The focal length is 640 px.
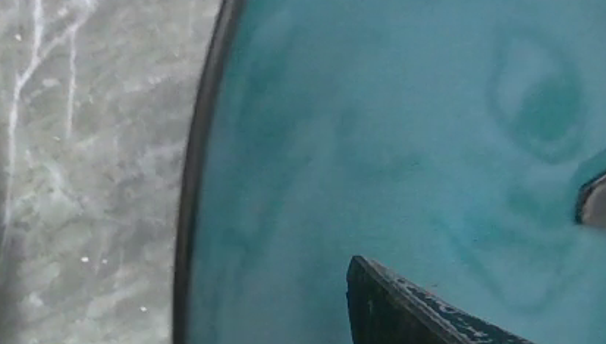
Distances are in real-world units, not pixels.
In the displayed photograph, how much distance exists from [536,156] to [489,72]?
0.116 feet

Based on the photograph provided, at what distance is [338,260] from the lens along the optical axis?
16.4 centimetres

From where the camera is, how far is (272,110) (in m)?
0.142

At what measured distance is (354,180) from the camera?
0.538 ft

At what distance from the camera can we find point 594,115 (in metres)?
0.215

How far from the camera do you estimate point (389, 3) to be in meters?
0.156

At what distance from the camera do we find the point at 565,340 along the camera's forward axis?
0.225 metres

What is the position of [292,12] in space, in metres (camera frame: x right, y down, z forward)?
(-0.003, -0.034, 0.138)

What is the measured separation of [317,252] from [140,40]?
240 millimetres

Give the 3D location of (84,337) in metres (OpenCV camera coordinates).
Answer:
(-0.120, 0.091, 0.332)

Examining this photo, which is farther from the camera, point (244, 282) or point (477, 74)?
point (477, 74)

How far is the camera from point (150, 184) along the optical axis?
0.356 meters

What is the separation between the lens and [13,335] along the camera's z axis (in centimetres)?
31.3

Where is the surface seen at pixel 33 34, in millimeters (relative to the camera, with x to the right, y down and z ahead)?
(-146, -75, 326)

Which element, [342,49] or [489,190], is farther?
[489,190]

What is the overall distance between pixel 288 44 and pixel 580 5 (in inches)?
3.94

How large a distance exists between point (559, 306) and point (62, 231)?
0.782 ft

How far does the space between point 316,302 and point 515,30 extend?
93 millimetres

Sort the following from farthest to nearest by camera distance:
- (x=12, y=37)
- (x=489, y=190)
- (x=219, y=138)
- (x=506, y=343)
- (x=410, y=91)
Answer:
(x=12, y=37)
(x=489, y=190)
(x=410, y=91)
(x=219, y=138)
(x=506, y=343)

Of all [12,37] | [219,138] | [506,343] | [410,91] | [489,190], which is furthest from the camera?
[12,37]

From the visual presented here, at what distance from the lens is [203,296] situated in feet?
0.454

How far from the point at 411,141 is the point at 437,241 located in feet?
0.103

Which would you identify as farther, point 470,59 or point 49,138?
point 49,138
